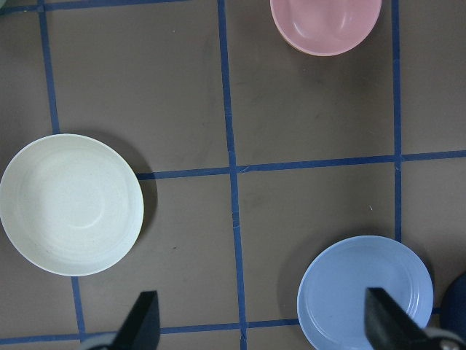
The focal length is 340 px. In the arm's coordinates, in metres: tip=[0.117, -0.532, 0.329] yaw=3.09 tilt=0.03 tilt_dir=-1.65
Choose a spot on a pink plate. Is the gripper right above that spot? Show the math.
Pink plate: at (319, 27)
Going straight down, the gripper lands at: (243, 199)
Offset right in the image ≈ 0.106 m
Offset up in the image ≈ 0.239 m
Image right, in the arm's axes = (cos(yaw), sin(yaw)) = (cos(3.09), sin(3.09)) = (-0.999, 0.052)
Image up, in the arm's axes = (-sin(yaw), cos(yaw)) = (-0.052, -0.999)
Move = offset right × image right + offset up × image up = 0.106 × (-0.999, 0.052) + 0.239 × (-0.052, -0.999) = (-0.118, -0.233) m
Target = tip + move = (0.117, -0.532) + (-0.118, -0.233) = (-0.001, -0.765) m
Distance to move = √((-0.118)² + (-0.233)²) = 0.261 m
Lined up (within 0.02 m)? 0.261 ≥ 0.02, so no
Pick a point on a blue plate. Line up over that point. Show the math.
Blue plate: at (360, 262)
Going straight down, the gripper lands at: (243, 199)
Offset right in the image ≈ 0.172 m
Offset up in the image ≈ -0.097 m
Image right, in the arm's axes = (cos(yaw), sin(yaw)) = (cos(3.09), sin(3.09)) = (-0.999, 0.052)
Image up, in the arm's axes = (-sin(yaw), cos(yaw)) = (-0.052, -0.999)
Move = offset right × image right + offset up × image up = 0.172 × (-0.999, 0.052) + (-0.097) × (-0.052, -0.999) = (-0.167, 0.106) m
Target = tip + move = (0.117, -0.532) + (-0.167, 0.106) = (-0.050, -0.426) m
Distance to move = √((-0.167)² + 0.106²) = 0.198 m
Lined up already (within 0.02 m)? 0.198 ≥ 0.02, so no
